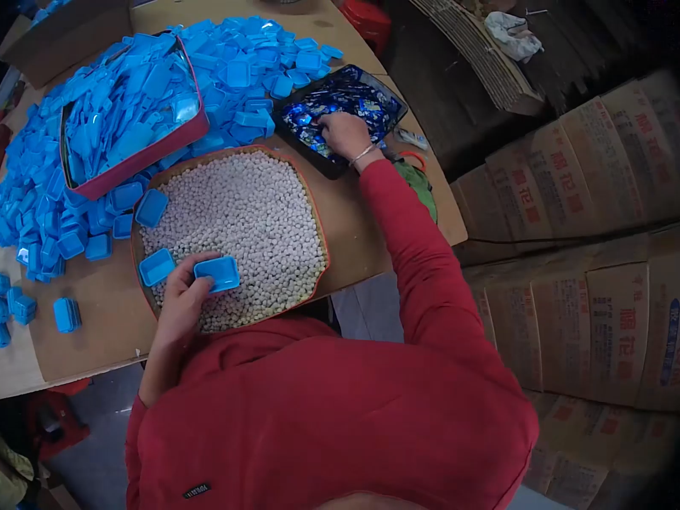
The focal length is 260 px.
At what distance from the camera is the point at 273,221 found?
1.357ft

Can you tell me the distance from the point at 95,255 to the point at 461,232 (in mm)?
780

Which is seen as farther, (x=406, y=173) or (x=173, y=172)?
(x=406, y=173)

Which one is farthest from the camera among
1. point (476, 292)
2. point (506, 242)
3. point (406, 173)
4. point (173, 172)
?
point (506, 242)

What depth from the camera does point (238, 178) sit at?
0.392 meters

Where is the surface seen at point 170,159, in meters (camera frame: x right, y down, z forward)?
(-0.274, -0.162, 0.344)

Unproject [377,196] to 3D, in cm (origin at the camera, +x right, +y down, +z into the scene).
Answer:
(5.8, -8.9, 38.8)

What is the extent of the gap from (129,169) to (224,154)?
0.555 feet

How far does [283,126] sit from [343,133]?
0.514 ft

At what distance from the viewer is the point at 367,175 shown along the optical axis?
398mm

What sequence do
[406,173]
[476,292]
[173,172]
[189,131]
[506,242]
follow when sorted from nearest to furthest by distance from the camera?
[189,131], [173,172], [406,173], [476,292], [506,242]

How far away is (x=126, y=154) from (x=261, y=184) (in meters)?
0.230

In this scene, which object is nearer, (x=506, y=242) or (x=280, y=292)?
(x=280, y=292)

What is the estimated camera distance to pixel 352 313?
1.255 metres

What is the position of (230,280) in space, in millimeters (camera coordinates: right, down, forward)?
(-147, 33, 331)

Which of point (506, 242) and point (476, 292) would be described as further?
point (506, 242)

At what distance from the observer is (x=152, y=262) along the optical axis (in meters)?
0.323

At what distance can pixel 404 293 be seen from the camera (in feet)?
1.123

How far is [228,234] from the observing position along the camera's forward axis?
0.380 metres

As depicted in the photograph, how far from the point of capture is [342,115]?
1.345 ft

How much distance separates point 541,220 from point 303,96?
3.489 ft

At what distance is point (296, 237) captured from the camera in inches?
16.39

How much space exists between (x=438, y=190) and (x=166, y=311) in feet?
1.931
